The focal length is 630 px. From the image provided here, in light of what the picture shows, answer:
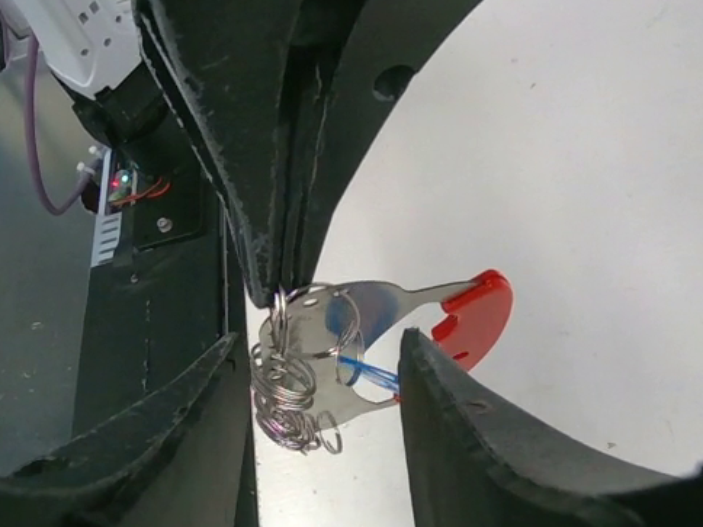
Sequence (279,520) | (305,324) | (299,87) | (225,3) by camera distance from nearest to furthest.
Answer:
1. (225,3)
2. (299,87)
3. (305,324)
4. (279,520)

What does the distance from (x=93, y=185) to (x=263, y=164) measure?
55.5cm

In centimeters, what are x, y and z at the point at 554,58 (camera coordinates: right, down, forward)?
(17.5, -17.8, 55.1)

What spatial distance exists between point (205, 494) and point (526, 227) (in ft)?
1.373

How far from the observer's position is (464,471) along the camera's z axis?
7.8cm

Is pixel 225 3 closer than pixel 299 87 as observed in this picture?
Yes

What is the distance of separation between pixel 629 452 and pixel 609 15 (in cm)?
38.1

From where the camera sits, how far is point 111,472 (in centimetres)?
6.8

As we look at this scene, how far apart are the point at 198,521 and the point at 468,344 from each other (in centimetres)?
13.4

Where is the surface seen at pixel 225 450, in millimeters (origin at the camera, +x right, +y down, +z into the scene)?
(-22, 33, 110)

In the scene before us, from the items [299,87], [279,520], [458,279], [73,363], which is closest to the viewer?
[299,87]

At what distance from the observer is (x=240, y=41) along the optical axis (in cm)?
9.4

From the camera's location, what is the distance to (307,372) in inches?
6.85

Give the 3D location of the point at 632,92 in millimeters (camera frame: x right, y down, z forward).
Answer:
(226, -138, 512)

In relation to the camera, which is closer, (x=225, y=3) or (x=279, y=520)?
(x=225, y=3)

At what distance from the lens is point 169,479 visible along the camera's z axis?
73 millimetres

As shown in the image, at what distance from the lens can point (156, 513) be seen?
0.066m

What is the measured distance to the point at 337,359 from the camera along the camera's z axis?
17.6 centimetres

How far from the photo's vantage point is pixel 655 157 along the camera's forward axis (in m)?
0.477

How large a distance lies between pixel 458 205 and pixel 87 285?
33.8cm

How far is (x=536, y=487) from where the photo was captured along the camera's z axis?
6.3 centimetres

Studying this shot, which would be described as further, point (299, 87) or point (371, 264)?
point (371, 264)

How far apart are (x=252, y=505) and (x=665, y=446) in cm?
26.7
